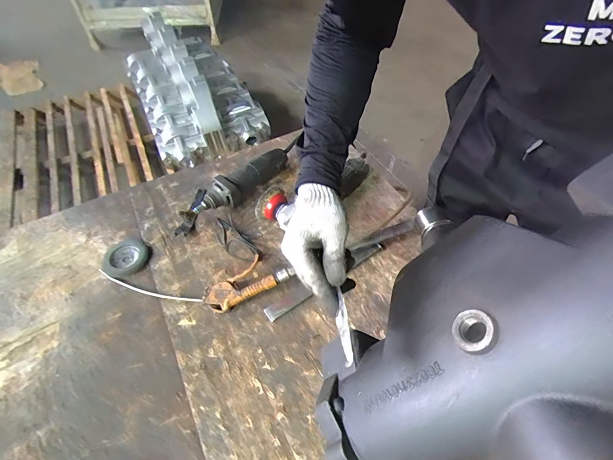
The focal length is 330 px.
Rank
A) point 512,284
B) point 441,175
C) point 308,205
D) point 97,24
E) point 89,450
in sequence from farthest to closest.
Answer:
point 97,24
point 441,175
point 89,450
point 308,205
point 512,284

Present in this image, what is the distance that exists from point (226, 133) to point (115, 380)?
38.93 inches

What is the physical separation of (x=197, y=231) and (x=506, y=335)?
2.013 ft

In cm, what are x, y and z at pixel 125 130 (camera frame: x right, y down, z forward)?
(-94.9, -52.1, 172.4)

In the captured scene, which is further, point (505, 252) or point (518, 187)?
point (518, 187)

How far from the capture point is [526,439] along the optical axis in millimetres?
265

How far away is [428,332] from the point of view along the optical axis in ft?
1.16

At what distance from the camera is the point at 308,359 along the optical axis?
1.816ft

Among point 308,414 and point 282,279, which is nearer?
point 308,414

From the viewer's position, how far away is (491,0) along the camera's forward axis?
0.770 ft

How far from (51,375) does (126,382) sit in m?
0.13

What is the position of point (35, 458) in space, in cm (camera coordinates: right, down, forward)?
(-38.9, 32.8, 47.3)

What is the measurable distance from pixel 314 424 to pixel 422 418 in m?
0.23

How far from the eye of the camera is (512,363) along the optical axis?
283 millimetres

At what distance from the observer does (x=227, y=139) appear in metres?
1.31

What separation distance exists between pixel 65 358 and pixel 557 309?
0.71 metres

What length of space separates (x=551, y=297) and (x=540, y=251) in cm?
4.7

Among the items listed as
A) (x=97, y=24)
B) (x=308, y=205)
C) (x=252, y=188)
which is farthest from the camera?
(x=97, y=24)

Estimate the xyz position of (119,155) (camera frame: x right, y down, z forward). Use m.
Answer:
(-0.883, -0.352, 1.555)

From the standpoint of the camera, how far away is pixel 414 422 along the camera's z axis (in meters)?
0.33

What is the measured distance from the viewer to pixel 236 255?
2.253ft

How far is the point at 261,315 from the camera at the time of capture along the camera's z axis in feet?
1.97

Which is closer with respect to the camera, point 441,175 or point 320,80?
point 320,80
